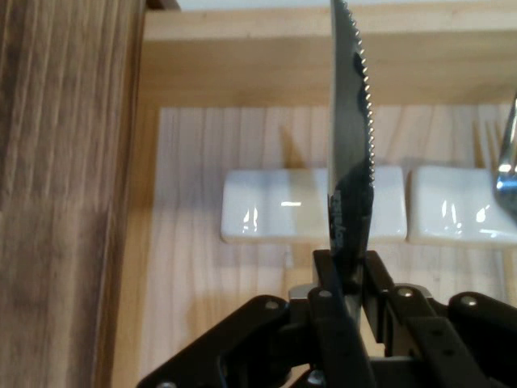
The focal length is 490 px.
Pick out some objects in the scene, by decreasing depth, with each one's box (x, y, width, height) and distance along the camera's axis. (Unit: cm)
1. light wooden tray: [112, 1, 405, 386]; 29.6 cm
2. white ceramic cutlery rest: [221, 167, 186, 78]; 28.2 cm
3. white ceramic cutlery rest: [409, 167, 108, 80]; 27.0 cm

